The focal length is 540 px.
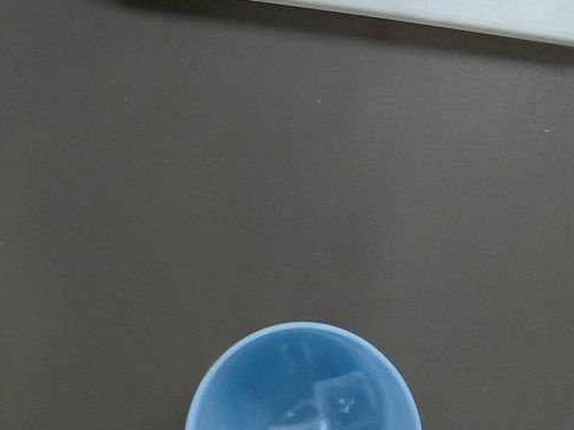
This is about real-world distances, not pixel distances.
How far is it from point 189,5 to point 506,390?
252 millimetres

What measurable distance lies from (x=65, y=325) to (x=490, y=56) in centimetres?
25.4

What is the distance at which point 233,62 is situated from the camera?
0.924 feet

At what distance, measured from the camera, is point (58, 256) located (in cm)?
26.6

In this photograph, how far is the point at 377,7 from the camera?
28.3 cm

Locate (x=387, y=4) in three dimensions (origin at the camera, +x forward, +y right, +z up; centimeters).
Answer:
(28.5, 5.3, 11.2)

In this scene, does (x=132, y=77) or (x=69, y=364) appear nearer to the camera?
(x=69, y=364)

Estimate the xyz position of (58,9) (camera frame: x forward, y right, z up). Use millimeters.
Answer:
(286, -121, 109)

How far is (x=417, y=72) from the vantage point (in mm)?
280

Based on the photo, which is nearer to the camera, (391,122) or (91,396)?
(91,396)

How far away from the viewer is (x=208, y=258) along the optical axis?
0.871 ft

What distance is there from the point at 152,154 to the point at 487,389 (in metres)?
0.200

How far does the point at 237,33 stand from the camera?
284mm

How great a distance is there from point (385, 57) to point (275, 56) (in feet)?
0.188

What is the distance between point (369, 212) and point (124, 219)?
0.122m

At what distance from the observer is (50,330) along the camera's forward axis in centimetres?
26.0

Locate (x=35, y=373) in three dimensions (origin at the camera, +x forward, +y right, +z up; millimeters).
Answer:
(257, -119, -75)

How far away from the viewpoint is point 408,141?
275 mm

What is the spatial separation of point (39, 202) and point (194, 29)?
0.390ft

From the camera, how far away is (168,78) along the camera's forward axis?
0.280m
